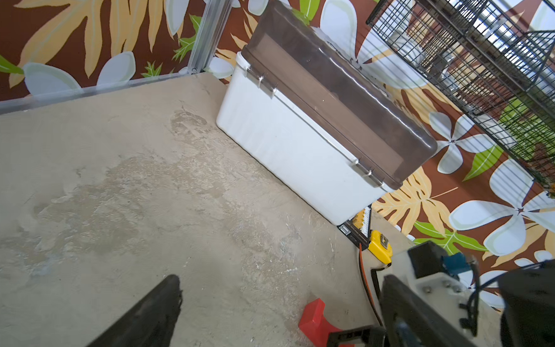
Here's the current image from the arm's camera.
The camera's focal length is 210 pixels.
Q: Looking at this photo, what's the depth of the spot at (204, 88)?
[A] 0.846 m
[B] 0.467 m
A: [B]
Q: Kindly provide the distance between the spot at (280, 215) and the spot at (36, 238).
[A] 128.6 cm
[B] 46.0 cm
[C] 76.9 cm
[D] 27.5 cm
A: [D]
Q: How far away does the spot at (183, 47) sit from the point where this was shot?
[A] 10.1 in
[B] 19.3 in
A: [B]
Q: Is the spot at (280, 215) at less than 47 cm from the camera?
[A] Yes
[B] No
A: [A]
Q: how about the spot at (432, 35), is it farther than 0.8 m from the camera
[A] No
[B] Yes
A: [A]
